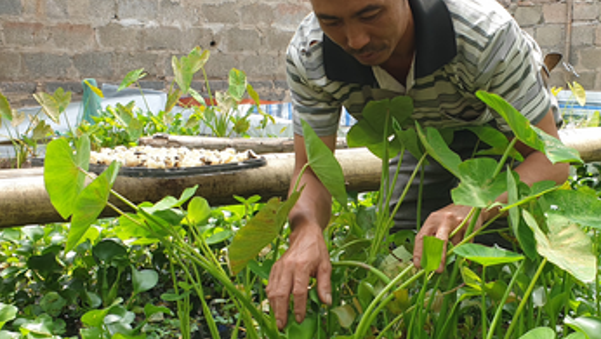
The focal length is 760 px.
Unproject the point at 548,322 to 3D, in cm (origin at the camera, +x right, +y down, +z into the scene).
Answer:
(44, 28, 132)

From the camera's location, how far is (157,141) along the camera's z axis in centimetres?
300

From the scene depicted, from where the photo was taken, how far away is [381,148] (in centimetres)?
164

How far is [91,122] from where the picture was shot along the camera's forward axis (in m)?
4.19

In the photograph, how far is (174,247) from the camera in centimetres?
159

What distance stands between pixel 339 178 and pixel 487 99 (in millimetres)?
427

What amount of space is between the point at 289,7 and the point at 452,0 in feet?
15.7

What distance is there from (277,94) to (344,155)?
4.18 metres

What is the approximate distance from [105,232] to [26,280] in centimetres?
23

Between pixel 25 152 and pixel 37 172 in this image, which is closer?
pixel 37 172

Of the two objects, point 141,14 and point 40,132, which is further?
point 141,14

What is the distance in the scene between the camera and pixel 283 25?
6.31 m

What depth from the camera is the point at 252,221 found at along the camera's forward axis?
1.30 metres

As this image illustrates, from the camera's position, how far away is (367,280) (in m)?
1.59

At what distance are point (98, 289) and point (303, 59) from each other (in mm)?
773

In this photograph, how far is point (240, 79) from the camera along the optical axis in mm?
3865

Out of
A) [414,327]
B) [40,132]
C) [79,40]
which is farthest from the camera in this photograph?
[79,40]

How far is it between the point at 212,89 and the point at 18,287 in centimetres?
418

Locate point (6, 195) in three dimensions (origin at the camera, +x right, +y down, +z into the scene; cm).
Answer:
(-67, 6, 183)

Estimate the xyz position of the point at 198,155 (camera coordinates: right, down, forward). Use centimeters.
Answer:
(-28, -4, 221)

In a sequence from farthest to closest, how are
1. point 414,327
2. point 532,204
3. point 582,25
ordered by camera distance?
point 582,25 > point 414,327 > point 532,204

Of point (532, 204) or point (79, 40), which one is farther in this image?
point (79, 40)

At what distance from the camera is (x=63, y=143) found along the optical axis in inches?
47.8
